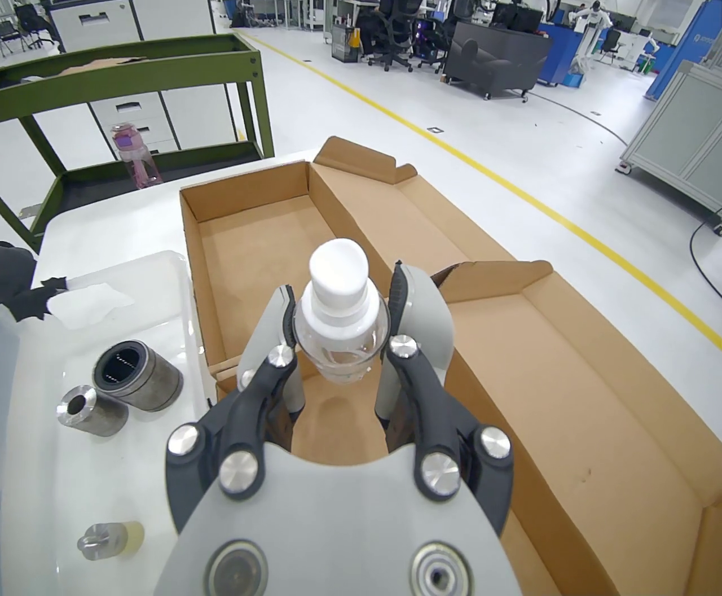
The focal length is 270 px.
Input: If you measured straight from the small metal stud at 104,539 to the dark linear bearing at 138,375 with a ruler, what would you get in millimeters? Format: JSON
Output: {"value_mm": 126}
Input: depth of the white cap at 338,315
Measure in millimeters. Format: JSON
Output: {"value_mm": 87}
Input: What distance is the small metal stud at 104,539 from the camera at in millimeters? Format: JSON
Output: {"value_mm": 180}
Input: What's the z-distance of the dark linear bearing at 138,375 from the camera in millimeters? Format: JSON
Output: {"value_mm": 234}
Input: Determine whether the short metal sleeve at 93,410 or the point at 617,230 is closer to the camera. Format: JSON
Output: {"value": "short metal sleeve at 93,410"}
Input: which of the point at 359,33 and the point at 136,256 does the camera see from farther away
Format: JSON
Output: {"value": "point at 359,33"}
